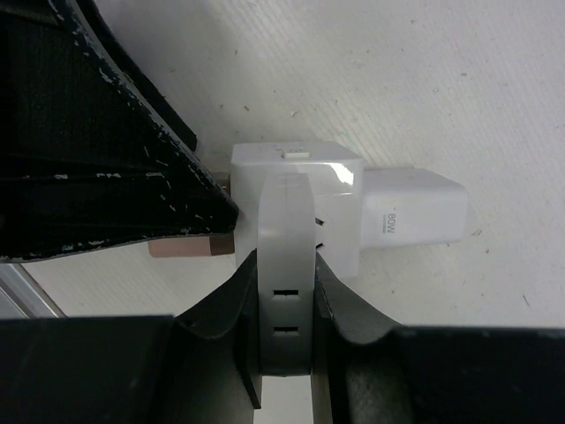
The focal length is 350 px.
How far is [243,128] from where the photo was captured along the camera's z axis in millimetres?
216

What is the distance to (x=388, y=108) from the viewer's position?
21.4 centimetres

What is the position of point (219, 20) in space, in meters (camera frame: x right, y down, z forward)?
(-0.042, -0.116, 0.204)

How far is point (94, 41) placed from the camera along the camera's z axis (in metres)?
0.083

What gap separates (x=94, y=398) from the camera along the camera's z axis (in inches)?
1.18

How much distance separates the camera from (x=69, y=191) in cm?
10.2

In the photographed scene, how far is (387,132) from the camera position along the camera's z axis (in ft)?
0.711

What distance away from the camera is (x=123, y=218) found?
11.5cm

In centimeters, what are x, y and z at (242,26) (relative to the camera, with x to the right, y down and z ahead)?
(-2.8, -11.3, 20.4)

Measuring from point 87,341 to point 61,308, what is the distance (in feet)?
0.842

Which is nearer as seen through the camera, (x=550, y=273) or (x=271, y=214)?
(x=271, y=214)

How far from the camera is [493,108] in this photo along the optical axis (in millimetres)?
213

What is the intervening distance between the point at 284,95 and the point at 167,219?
0.406ft

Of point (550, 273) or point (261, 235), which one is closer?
point (261, 235)

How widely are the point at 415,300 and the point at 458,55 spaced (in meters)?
0.160

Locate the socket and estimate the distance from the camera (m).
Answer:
[331,177], 0.149 m

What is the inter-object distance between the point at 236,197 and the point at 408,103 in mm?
131

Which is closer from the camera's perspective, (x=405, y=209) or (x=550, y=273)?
(x=405, y=209)
